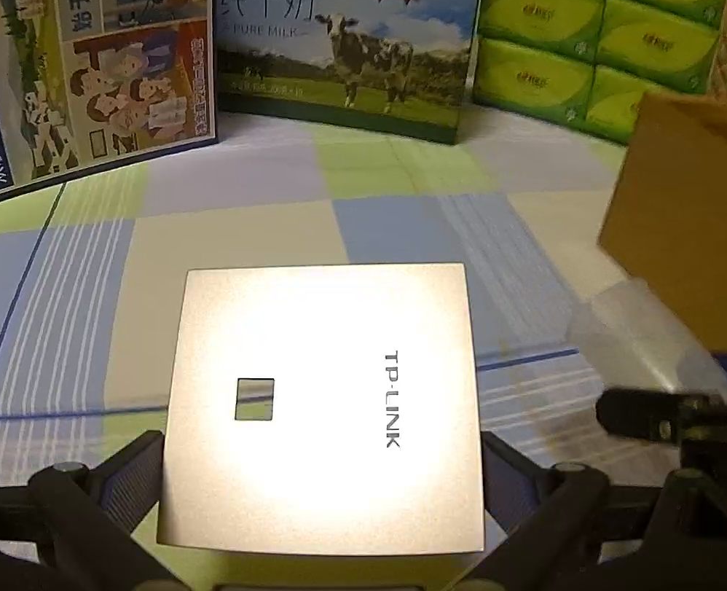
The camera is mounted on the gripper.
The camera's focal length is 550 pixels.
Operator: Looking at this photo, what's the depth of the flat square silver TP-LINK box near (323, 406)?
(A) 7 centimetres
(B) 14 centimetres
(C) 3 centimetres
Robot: B
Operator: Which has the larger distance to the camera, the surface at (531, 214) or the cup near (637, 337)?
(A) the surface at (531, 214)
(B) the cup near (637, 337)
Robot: A
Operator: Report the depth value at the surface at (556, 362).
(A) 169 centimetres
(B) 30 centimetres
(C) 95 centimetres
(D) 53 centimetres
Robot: B
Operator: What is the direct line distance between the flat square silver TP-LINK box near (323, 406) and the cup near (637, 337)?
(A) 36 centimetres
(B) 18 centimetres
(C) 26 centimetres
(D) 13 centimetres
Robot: D
